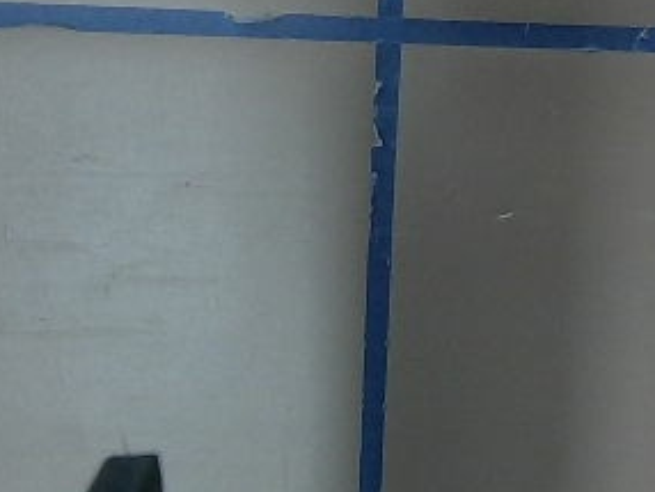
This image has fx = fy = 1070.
[INFO] depth to pixel (424, 218): 17.0 inches
[INFO] pixel (227, 10) camera depth: 16.2 inches
[INFO] pixel (511, 438) range from camera: 18.0 inches
[INFO] pixel (417, 152) depth (from camera): 16.7 inches
[INFO] pixel (19, 433) z distance from camera: 18.1 inches
[INFO] viewer distance to pixel (202, 53): 16.4 inches
[INFO] pixel (440, 364) camera distance: 17.7 inches
